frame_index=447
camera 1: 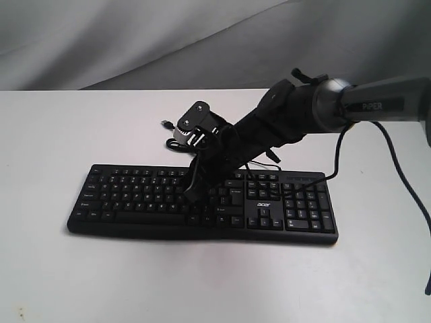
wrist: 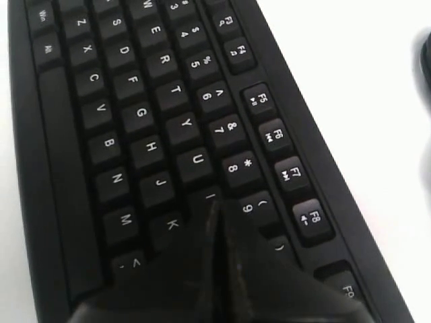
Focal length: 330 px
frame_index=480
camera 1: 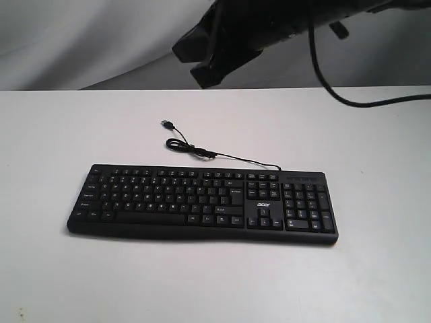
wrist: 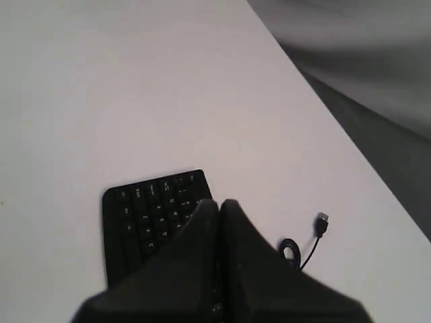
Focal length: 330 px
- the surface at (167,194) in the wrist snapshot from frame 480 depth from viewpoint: 44.8 cm
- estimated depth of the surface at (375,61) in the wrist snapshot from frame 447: 18.0 cm
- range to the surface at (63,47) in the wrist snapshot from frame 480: 61.7 cm
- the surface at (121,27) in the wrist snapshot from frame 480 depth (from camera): 67.7 cm
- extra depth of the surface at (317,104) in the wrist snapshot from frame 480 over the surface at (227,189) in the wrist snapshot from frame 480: 14.1 cm
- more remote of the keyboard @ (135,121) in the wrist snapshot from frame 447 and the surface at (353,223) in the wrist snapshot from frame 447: the keyboard @ (135,121) in the wrist snapshot from frame 447
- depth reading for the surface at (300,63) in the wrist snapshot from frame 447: 18.3 cm
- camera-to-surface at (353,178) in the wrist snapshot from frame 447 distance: 16.1 cm
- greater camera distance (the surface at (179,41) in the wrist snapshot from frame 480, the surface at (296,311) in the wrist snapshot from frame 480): the surface at (179,41) in the wrist snapshot from frame 480
